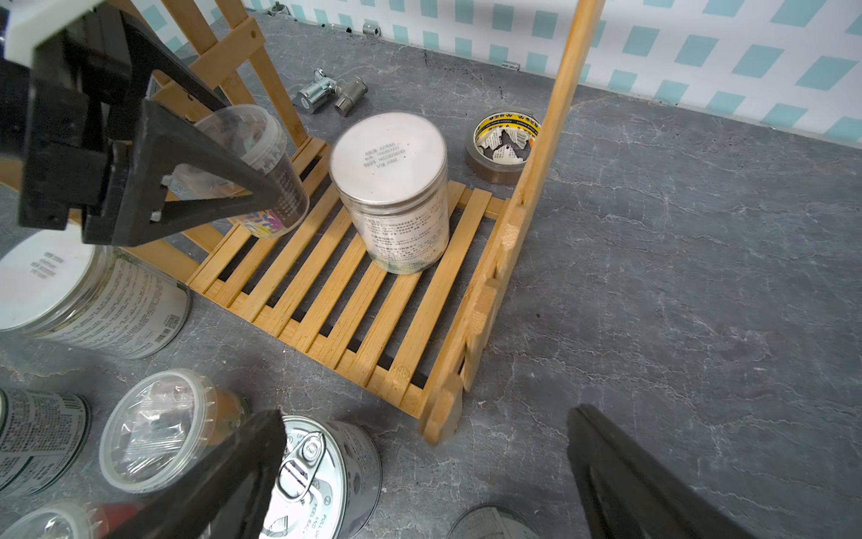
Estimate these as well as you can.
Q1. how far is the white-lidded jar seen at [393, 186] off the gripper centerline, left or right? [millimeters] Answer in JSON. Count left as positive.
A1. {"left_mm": 24}

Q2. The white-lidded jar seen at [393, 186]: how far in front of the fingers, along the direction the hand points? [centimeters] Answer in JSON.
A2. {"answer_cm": 14.3}

